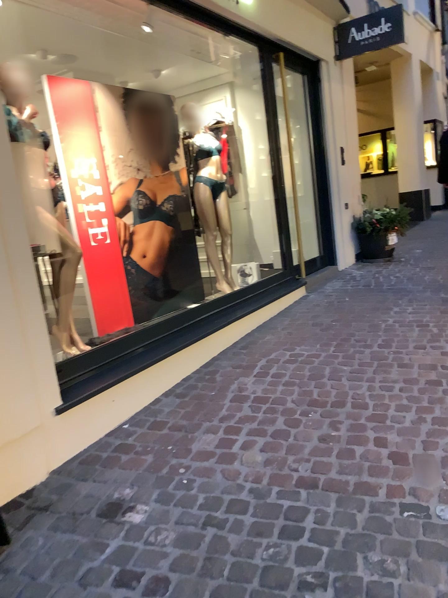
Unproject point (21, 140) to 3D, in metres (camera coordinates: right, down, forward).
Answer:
(-1.07, -0.81, 2.64)

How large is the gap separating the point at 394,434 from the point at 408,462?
0.22m

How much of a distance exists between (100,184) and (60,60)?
4.74ft

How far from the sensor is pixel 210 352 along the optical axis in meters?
3.41

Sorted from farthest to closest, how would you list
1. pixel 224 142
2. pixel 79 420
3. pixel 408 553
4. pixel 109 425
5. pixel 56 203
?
pixel 224 142
pixel 56 203
pixel 109 425
pixel 79 420
pixel 408 553

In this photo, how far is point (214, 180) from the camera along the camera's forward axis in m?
4.49

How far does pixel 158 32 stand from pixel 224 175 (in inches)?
49.9

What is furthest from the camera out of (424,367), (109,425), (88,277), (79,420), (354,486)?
(88,277)

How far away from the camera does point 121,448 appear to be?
7.86 feet

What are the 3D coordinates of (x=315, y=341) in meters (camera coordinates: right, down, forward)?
(0.65, 0.34, 3.51)

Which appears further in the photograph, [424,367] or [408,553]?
[424,367]

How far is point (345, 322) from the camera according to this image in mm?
3814

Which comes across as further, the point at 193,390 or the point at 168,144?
the point at 168,144

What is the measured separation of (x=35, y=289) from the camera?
88.3 inches

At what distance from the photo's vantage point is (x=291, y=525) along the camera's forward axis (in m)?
1.72

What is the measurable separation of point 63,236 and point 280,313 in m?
1.95

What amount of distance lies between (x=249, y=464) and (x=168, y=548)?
1.82 feet

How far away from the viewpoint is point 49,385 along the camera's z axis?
7.48 ft

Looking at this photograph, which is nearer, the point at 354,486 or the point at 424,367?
the point at 354,486

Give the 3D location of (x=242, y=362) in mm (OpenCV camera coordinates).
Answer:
(131, 463, 3305)

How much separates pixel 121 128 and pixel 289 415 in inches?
99.2

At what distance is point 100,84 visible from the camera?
14.4ft

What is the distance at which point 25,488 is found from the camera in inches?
84.1
